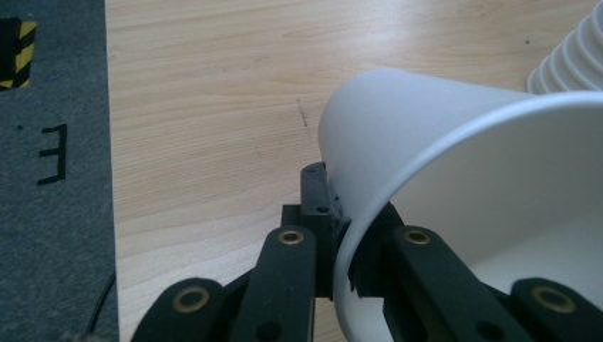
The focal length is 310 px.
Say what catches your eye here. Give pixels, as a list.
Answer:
- cup (457, 177)

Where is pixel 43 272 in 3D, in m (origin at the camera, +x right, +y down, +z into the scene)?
(-0.675, 0.265, 0.800)

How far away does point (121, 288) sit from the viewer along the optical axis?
7.38 inches

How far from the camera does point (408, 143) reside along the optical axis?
0.071 metres

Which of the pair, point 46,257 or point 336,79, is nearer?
point 336,79

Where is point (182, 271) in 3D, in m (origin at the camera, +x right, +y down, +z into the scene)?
(-0.075, 0.063, 0.194)

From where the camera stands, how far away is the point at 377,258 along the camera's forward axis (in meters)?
0.079

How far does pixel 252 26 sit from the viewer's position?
30.4 cm

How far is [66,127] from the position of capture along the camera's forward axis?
3.224 ft

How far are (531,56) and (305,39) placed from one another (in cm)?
22.9

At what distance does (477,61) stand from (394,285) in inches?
11.92

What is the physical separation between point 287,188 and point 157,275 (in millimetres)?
102

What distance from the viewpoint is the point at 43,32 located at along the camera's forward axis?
1156 mm

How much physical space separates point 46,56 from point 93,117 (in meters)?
0.355

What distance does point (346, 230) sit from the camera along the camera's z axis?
79 millimetres

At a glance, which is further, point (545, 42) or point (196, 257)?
point (545, 42)

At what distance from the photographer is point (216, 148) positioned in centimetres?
23.7

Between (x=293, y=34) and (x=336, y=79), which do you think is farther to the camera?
(x=293, y=34)
